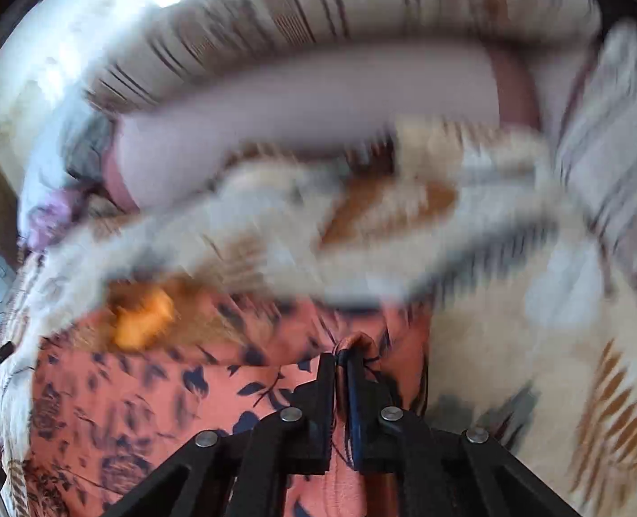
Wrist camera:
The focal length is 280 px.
Farther one, the spot at pixel <308, 259> or the spot at pixel <380, 361>? spot at pixel <308, 259>
I'd like the distance from the camera to the spot at pixel <358, 234>. In centimetres, please. 25.3
Tell me: the spot at pixel <492, 429> or the spot at pixel <557, 262>, which is nearer the camera? spot at pixel <492, 429>
